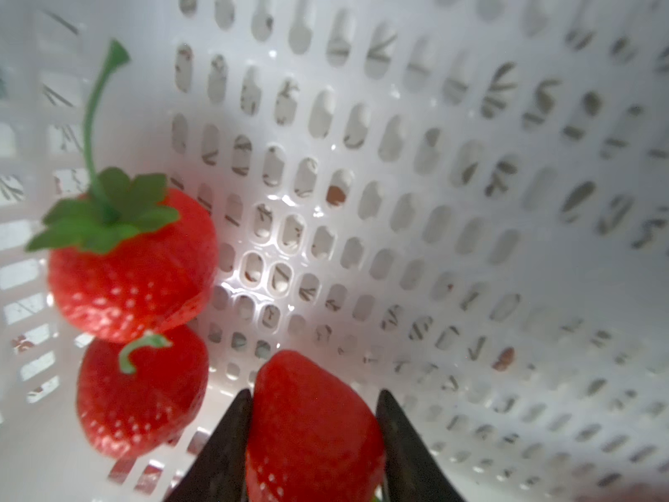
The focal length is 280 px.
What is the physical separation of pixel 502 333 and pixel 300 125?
8.5 centimetres

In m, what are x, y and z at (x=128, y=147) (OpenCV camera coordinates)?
(-0.062, -0.029, 0.081)

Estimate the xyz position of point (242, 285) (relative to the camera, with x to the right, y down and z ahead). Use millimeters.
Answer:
(-33, 12, 99)

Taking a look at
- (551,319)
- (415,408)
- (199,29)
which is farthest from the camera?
(415,408)

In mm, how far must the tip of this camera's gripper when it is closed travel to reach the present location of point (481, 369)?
56

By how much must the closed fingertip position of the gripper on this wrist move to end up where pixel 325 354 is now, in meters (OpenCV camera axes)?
(0.001, -0.013, 0.010)

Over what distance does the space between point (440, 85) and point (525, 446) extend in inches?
4.93

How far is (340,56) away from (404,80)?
0.016 metres

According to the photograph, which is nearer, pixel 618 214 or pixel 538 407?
pixel 618 214

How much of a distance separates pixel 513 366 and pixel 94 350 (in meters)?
0.131

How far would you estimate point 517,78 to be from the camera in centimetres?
6.6

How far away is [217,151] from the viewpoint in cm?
8.0

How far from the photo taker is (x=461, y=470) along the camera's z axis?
0.407 feet

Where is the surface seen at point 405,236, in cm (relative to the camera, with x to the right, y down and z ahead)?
(2.0, -0.4, 8.3)

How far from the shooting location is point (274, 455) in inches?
2.70

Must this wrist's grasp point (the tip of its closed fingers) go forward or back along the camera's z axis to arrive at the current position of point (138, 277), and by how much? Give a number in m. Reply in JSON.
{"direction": "back", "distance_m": 0.035}

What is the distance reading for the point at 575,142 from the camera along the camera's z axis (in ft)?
0.228

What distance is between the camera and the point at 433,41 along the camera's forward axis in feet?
0.211

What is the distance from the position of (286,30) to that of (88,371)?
102 millimetres

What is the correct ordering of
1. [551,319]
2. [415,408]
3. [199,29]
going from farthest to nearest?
[415,408]
[551,319]
[199,29]

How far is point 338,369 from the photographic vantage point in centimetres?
10.8

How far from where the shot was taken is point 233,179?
0.273 ft

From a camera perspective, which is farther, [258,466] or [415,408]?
[415,408]

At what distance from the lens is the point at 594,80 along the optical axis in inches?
2.53

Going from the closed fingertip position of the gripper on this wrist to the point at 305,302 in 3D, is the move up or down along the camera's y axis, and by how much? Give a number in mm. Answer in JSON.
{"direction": "up", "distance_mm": 33}

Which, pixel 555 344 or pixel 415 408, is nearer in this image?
pixel 555 344

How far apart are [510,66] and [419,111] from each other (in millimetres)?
20
